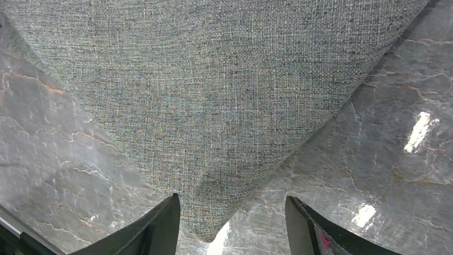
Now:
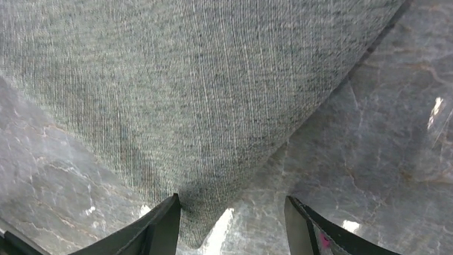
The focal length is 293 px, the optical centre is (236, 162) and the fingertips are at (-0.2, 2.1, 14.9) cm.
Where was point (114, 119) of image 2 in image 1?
[142, 122]
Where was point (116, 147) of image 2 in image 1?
[141, 148]
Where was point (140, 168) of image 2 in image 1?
[159, 169]
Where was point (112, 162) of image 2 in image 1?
[137, 161]
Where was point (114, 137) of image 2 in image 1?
[140, 139]
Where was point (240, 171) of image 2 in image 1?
[259, 173]
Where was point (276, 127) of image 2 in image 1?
[294, 137]
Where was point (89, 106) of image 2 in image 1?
[122, 109]
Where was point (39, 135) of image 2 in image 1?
[67, 140]
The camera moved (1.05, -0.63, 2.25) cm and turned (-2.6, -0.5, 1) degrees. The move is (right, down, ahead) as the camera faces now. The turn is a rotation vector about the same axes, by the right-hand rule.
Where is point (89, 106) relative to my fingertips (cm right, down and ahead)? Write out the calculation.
In image 1: (122, 109)
Lens distortion: small
Corrected for the turn = (122, 109) rotated by (2.6, 0.5, -1) degrees = (123, 97)
Parallax in x = 123 − 89 = 34 px
Pixels from centre = 123 − 236 = -113 px
Depth = (focal length × move right − pixels from centre × move ahead) / parallax = (293 × 1.05 − (-113) × 2.25) / 34 = (307.65 − (-254.25)) / 34 = 561.9 / 34 = 16.5 cm
Right of the camera = (x − centre x) × depth / focal length = (89 − 236) × 16.5 / 293 = -8.3 cm
Down from the camera = (y − centre y) × depth / focal length = (106 − 162) × 16.5 / 293 = -3.2 cm
From the fingertips = (right, down, depth) − fingertips = (-8.3, -3.2, 16.5) − (-0.2, 2.1, 14.9) = (-8.1, -5.3, 1.6) cm
Is that point where the fingertips would close? no
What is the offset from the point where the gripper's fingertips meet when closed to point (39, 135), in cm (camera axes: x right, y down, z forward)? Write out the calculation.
In image 1: (67, 140)
Lens distortion: small
Corrected for the turn = (67, 140) rotated by (2.6, 0.5, -1) degrees = (69, 130)
Parallax in x = 69 − 39 = 30 px
Pixels from centre = 69 − 236 = -167 px
Depth = (focal length × move right − pixels from centre × move ahead) / parallax = (293 × 1.05 − (-167) × 2.25) / 30 = (307.65 − (-375.75)) / 30 = 683.4 / 30 = 22.8 cm
Right of the camera ≈ -15.5 cm
Down from the camera ≈ -2.2 cm
From the fingertips = (right, down, depth) − fingertips = (-15.5, -2.2, 22.8) − (-0.2, 2.1, 14.9) = (-15.3, -4.3, 7.9) cm
Is that point where the fingertips would close? no
